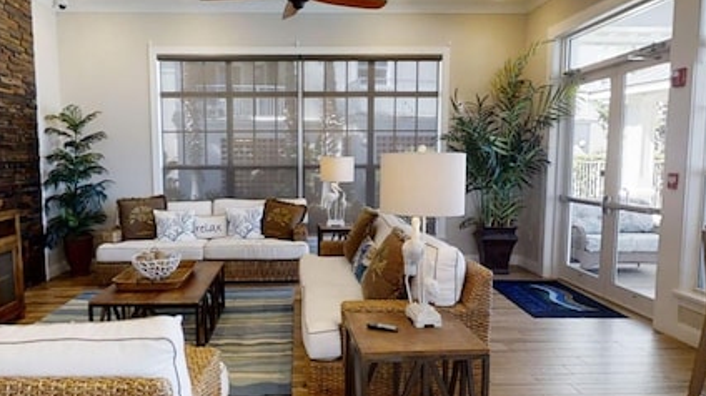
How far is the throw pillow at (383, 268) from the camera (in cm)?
272.7
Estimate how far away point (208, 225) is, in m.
5.57
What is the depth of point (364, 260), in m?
3.54
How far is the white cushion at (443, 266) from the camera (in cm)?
263.5
